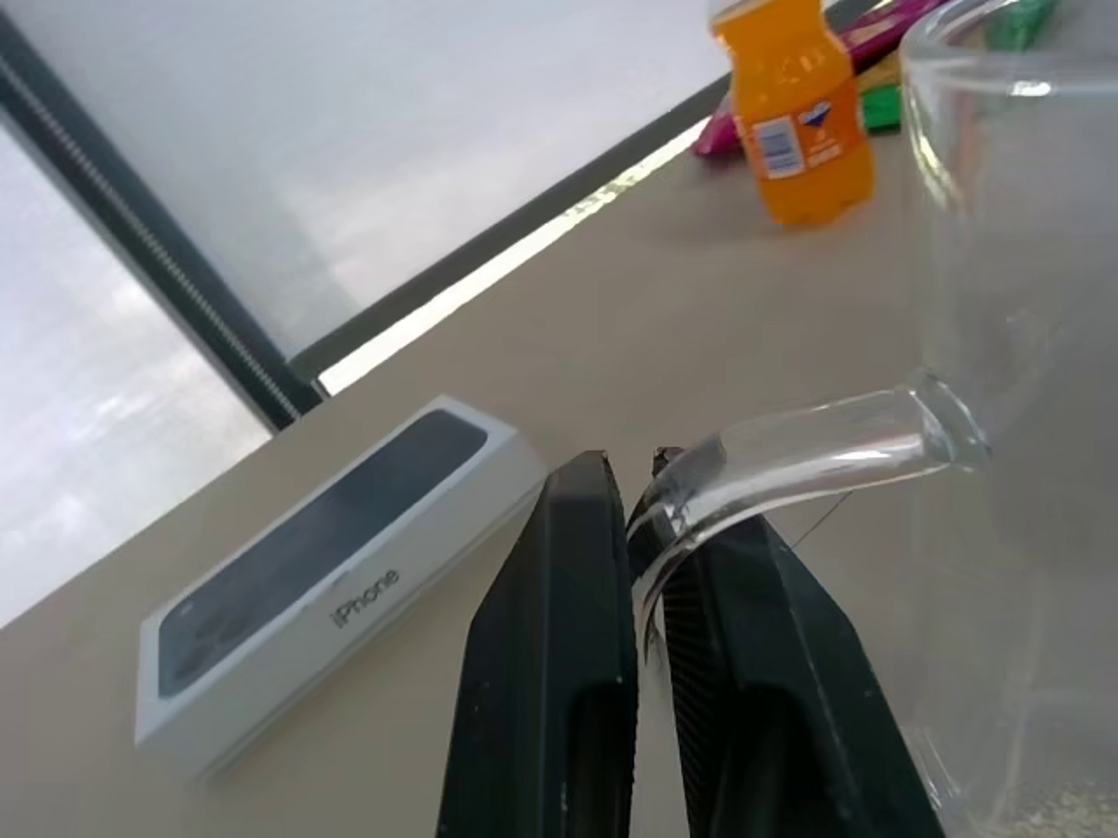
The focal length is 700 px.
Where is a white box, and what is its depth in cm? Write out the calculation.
Position in the image: (257, 629)
Edge pixels: (135, 734), (500, 422)
Apparent size = sqrt((500 - 135)^2 + (734 - 422)^2) = 480 px
Physical size ≈ 17.5 cm
Depth = focal length * physical size / apparent size = 700 * 17.5 / 480 = 25.5 cm
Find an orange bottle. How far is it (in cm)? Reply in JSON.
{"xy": [797, 109], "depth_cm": 33.8}
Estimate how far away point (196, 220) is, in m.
0.608
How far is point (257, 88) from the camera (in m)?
0.594
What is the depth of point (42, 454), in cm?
62.0
